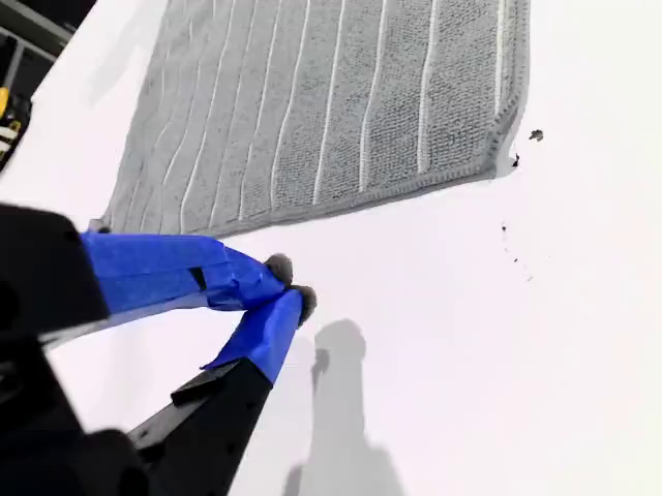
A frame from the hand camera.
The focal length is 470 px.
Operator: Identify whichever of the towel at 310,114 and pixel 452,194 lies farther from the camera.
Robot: The towel at 310,114.
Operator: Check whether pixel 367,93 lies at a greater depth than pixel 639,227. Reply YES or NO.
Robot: YES.
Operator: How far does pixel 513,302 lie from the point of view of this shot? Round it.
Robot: ~11 cm.
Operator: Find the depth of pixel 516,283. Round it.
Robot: ~11 cm.
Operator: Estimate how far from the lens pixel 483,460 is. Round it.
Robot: ~11 cm.
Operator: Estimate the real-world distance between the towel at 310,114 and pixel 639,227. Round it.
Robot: ~12 cm.
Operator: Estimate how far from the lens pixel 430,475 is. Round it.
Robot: ~12 cm.
